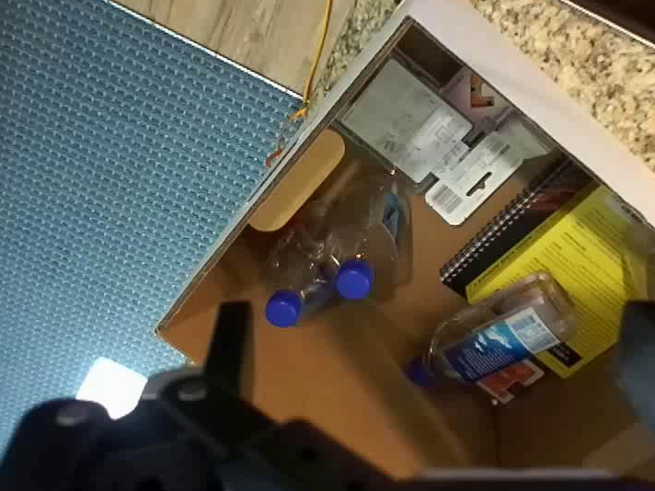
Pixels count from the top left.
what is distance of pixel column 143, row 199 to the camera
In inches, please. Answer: 73.8
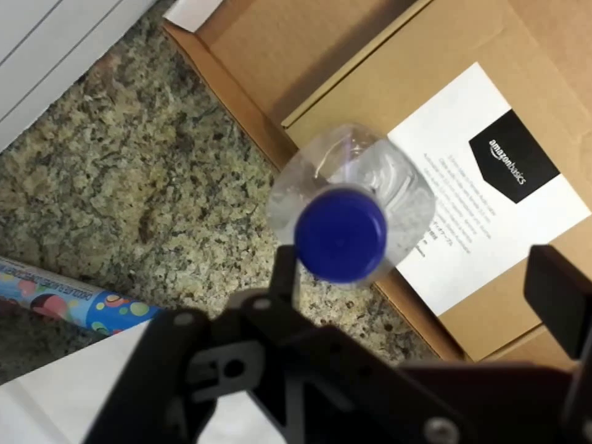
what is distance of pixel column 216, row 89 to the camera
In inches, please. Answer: 12.6
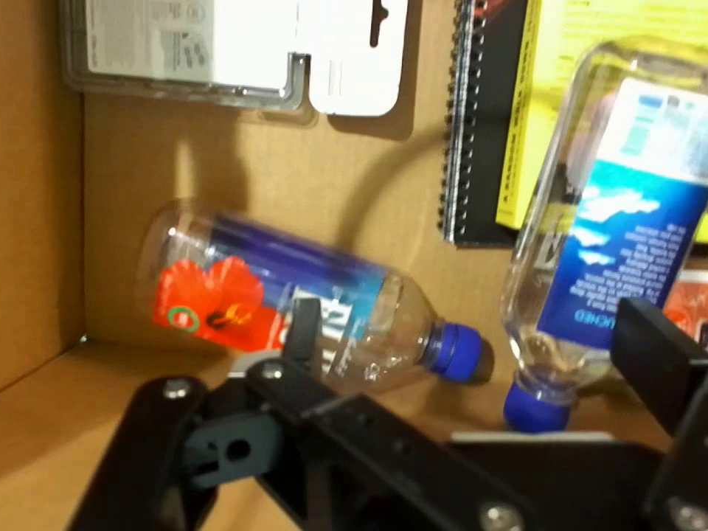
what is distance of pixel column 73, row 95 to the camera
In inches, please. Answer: 11.8
